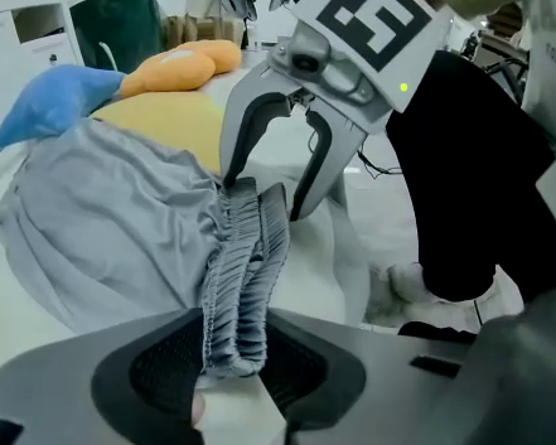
Checking: how far is the surface at (330, 245) from my camera right now?
A) 0.23 meters B) 0.33 meters C) 0.11 meters D) 0.15 meters
A
Checking: how far is the surface at (337, 300) from my camera right now?
A) 0.12 meters B) 0.05 meters C) 0.18 meters D) 0.08 meters
C
Checking: how far is the surface at (204, 165) from my camera right now?
A) 0.35 meters B) 0.12 meters C) 0.21 meters
C
Checking: how far is the surface at (191, 261) from my camera right now?
A) 0.21 meters B) 0.13 meters
B
Checking: how far is the surface at (298, 283) from my camera right now?
A) 0.17 meters B) 0.09 meters C) 0.05 meters D) 0.03 meters
A
Checking: how far is the surface at (92, 207) from my camera right now?
A) 0.24 meters B) 0.07 meters C) 0.13 meters D) 0.04 meters
C
Please determine how far apart the surface at (204, 165) and the surface at (298, 283) are.
A) 0.07 meters B) 0.05 meters C) 0.11 meters D) 0.16 meters
D
